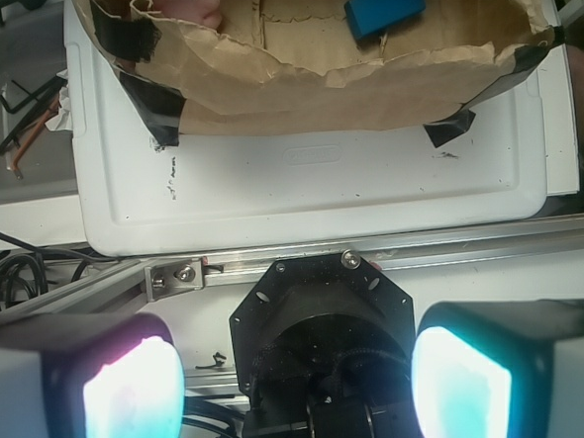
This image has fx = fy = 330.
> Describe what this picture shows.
A view down past two glowing gripper fingers shows a black mounting plate on a metal frame, with a torn brown paper container resting on a white plastic surface beyond it.
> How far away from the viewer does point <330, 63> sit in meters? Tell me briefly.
Point <330, 63> appears at a camera distance of 0.276 meters.
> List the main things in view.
Gripper fingers, brown paper container, blue object, pink object, white plastic piece, black plate, metal rails, cables, tools
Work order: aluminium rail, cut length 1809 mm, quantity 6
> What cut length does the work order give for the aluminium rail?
The work order gives a cut length of 1809 mm.
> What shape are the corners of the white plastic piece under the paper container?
Rounded
